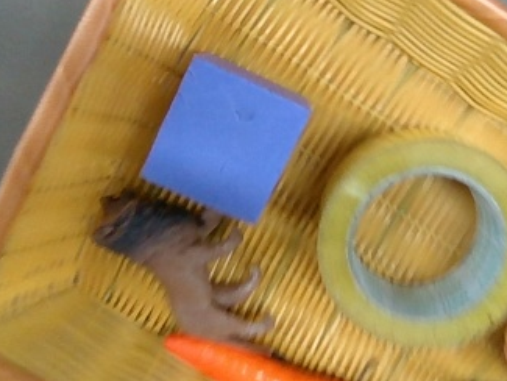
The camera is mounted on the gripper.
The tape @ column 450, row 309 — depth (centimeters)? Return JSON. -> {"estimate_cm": 32.2}
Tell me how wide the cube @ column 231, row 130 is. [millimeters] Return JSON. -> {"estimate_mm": 59}
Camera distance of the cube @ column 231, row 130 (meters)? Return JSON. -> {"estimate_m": 0.279}
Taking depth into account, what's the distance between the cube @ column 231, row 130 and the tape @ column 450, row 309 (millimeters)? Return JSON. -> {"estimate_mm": 149}
